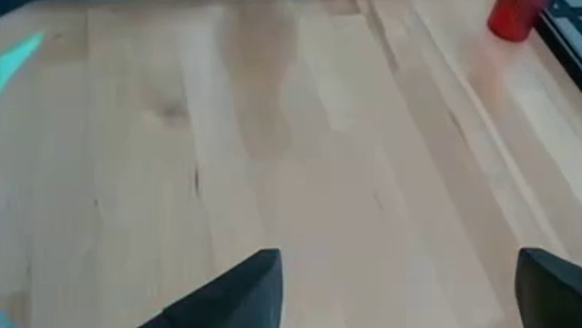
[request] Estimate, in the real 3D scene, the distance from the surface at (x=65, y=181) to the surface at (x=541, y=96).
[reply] I'd say 0.538 m.
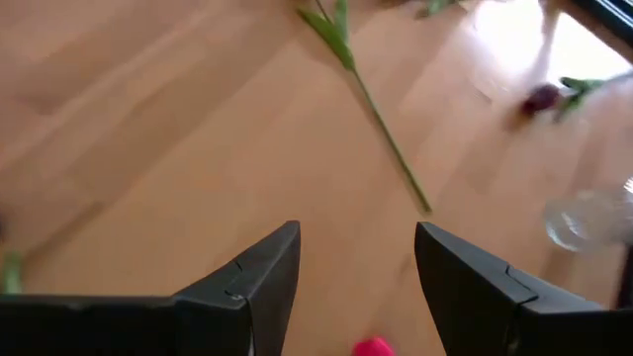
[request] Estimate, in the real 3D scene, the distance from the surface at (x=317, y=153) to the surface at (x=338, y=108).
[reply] I'd say 0.061 m.
